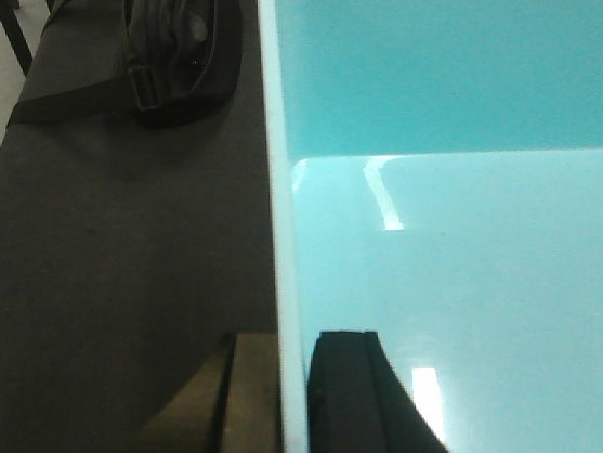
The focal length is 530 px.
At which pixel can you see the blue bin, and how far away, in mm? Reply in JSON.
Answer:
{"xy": [463, 280], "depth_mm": 209}

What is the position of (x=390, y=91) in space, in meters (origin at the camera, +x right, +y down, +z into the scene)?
(0.034, -0.052, 0.206)

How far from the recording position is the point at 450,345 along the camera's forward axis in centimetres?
19.9

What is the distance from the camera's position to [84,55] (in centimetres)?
69.1

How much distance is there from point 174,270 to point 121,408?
132mm

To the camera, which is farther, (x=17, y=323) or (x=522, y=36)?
(x=17, y=323)

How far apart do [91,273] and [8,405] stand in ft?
0.43

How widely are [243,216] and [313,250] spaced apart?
1.104ft

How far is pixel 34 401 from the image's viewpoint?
43.0 cm

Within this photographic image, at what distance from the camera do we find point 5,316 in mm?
477

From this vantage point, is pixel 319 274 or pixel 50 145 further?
pixel 50 145

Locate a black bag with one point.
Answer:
[172, 43]

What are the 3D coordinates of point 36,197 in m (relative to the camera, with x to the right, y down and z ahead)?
(-0.283, -0.031, 0.567)

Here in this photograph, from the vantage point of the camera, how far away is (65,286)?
19.63 inches

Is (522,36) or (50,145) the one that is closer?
(522,36)

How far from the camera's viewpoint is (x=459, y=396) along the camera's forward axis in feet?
0.63

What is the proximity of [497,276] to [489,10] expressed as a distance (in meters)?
0.10

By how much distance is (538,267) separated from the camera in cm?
21.1

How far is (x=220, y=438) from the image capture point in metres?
0.08
